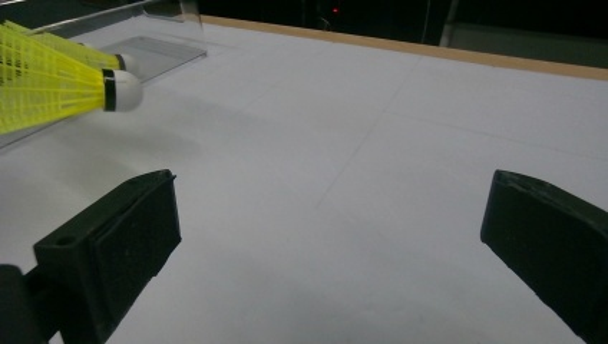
How much distance separates the camera from the spot at (333,59)? I need it in cm. Leave out the unit. -> 37.5
Say the depth of the spot at (114,40). I need it in cm. Leave out the unit. -> 29.1
I want the one farther from the camera, the spot at (415,132) or the spot at (321,60). -> spot at (321,60)
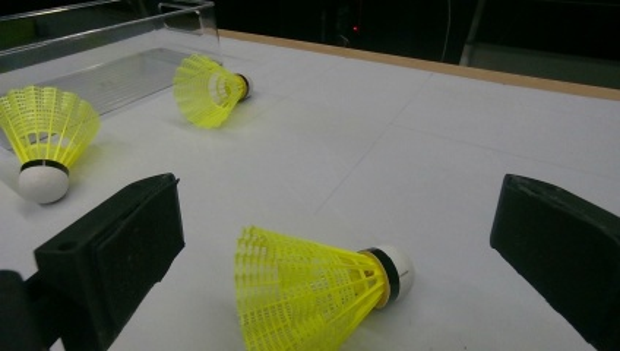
How much distance separates the camera from the spot at (34,307)? I need it in cm. Leave out the unit. -> 5.0
Say the depth of the spot at (237,325). I need it in cm. Leave out the unit. -> 15.1
I want the one farther from the camera, the spot at (87,37) or the spot at (139,211). -> spot at (87,37)
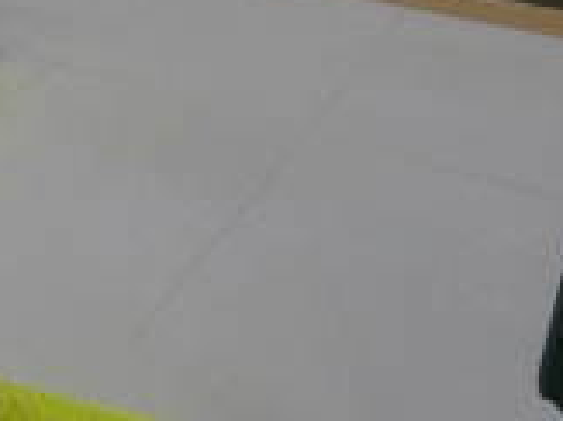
How much distance separates the camera from the spot at (492,419)? I need it in cm. Leave out the unit. -> 20.2
Say the depth of the spot at (347,205). I need it in cm. Leave out the unit. -> 26.9
I want the one farther from the camera, the spot at (385,301) or the spot at (360,67). -> spot at (360,67)
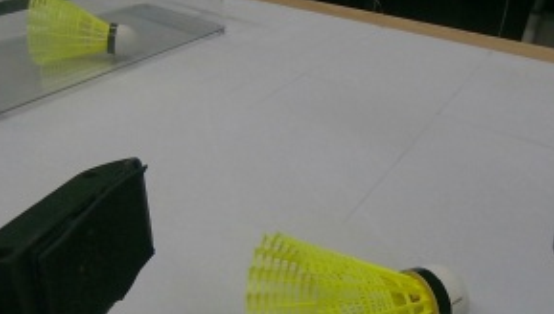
How much distance separates the camera from the spot at (489,25)? I need it in cm. Leave out the unit. -> 141.9
Say the depth of the spot at (457,313). I need it in cm. Leave out the unit. -> 14.6
I want the one farther from the camera, the spot at (206,303) or the spot at (487,167). -> spot at (487,167)
